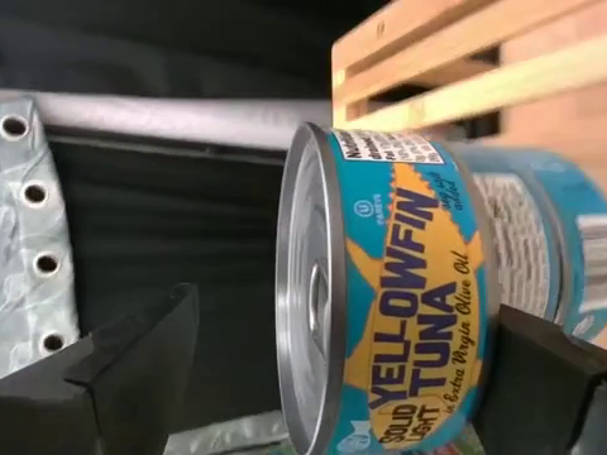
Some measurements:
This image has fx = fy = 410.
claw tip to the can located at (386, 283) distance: 1.2 in.
